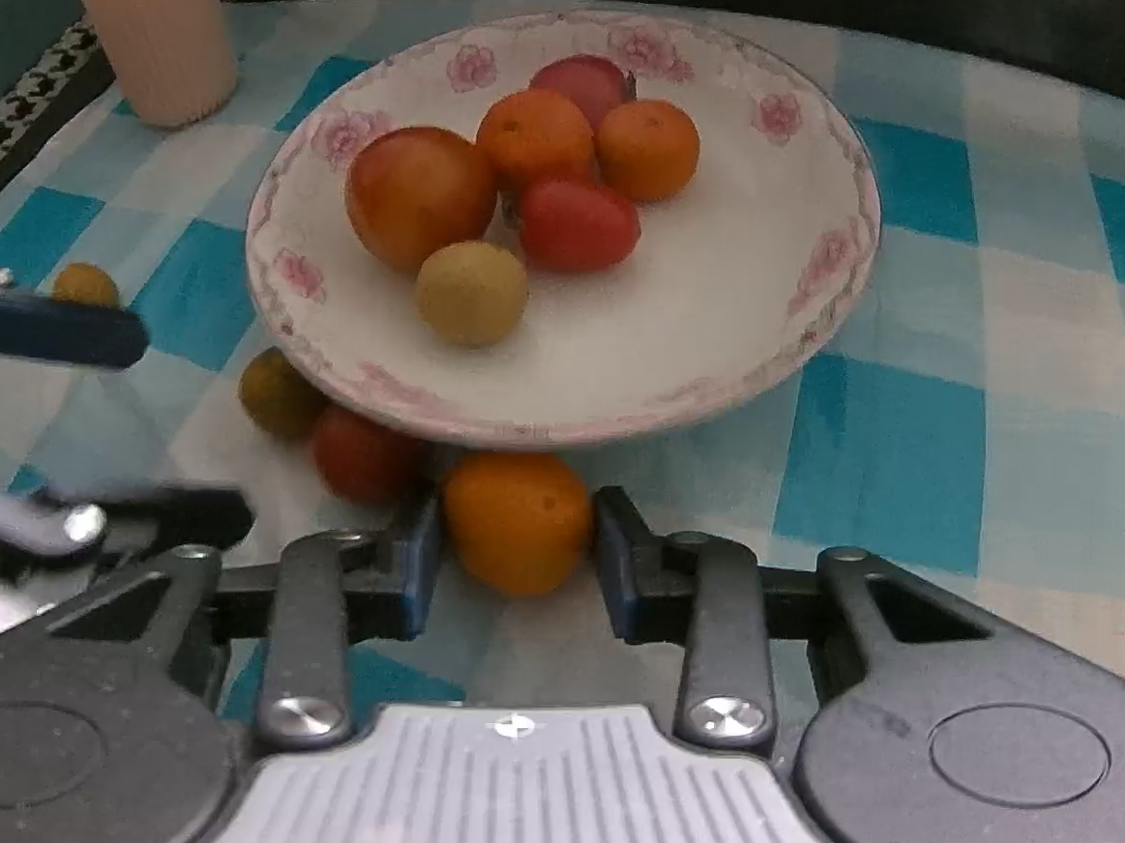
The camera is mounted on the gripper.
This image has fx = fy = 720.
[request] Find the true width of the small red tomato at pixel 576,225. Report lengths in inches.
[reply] 1.2in
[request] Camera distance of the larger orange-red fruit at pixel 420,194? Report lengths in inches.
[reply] 7.2in
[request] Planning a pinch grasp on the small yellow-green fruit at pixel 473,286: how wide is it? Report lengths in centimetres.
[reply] 2.8cm
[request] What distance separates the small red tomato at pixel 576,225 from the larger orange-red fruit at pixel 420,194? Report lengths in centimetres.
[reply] 4.1cm
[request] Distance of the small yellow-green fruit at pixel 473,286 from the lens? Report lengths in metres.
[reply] 0.176m
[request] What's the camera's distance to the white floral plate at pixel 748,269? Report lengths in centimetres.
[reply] 18.4cm
